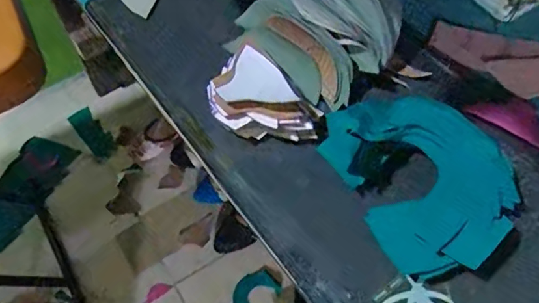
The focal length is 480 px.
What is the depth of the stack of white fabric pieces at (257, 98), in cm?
40.7
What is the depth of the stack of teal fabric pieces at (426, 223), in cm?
37.2
